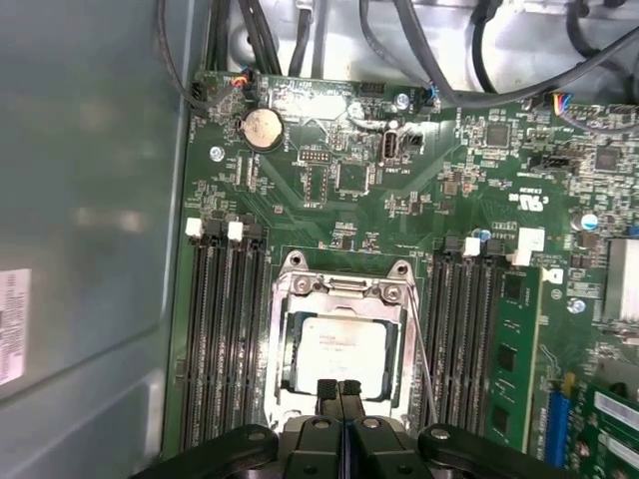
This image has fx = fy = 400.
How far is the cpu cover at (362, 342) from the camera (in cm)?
20.7
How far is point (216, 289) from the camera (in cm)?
20.5
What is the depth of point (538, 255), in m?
0.206
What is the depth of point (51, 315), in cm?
11.9
